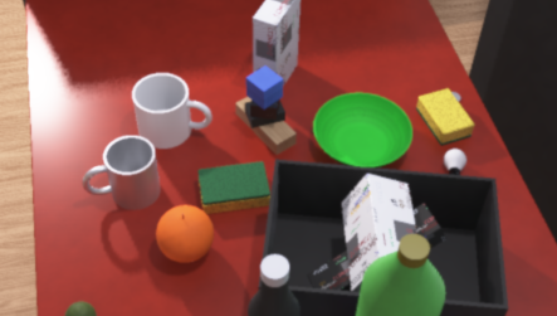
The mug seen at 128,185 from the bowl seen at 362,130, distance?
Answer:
384 millimeters
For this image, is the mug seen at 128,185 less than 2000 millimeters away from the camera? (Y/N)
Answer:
Y
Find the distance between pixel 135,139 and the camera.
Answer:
1172 millimeters
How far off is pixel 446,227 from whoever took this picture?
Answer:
1171 millimeters
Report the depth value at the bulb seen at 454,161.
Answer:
1220 millimeters
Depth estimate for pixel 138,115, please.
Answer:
1228 millimeters
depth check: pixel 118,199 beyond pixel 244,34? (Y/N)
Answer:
N
